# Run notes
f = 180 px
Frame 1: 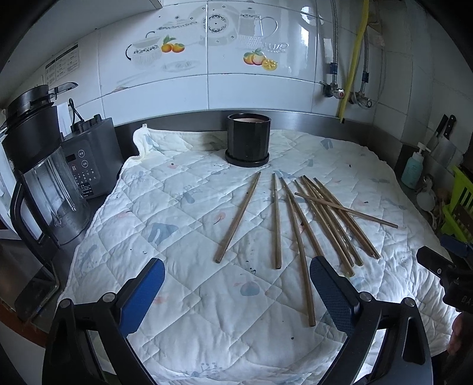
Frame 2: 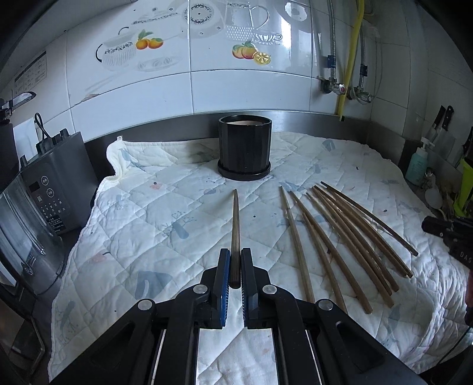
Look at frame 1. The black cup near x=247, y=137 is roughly 98mm across.
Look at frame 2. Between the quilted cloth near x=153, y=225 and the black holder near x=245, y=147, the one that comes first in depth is the quilted cloth.
